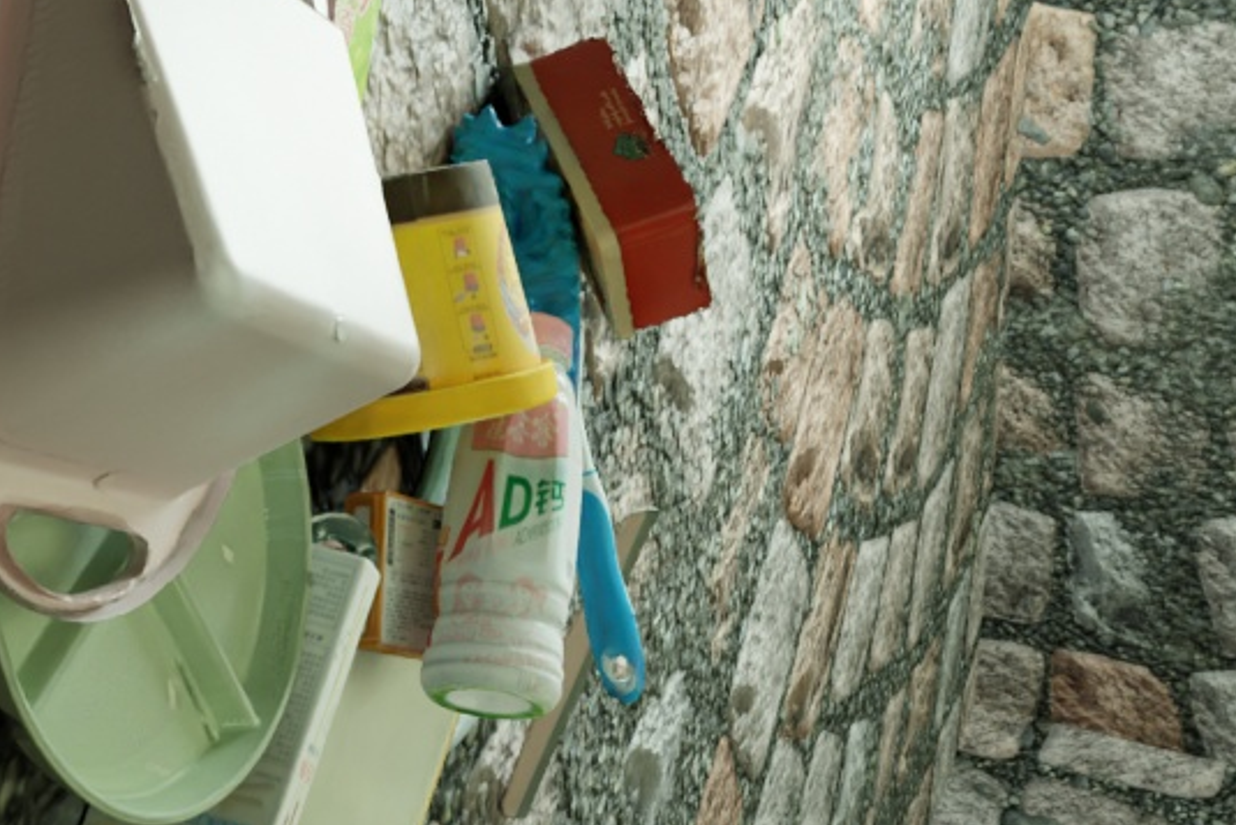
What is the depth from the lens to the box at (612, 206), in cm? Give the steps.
Edge pixels: (568, 45), (678, 318)
True size parallel to the image plane ~ 16.3 cm
Size in pixels = sqrt((678 - 568)**2 + (318 - 45)**2) = 294 px
Focal length ~ 2120 px
Depth = focal length * true size / size in pixels = 2120 * 16.3 / 294 = 117.5 cm
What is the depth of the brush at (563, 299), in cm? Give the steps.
Edge pixels: (488, 106), (646, 683)
True size parallel to the image plane ~ 32.1 cm
Size in pixels = sqrt((646 - 488)**2 + (683 - 106)**2) = 598 px
Depth = focal length * true size / size in pixels = 2120 * 32.1 / 598 = 113.8 cm
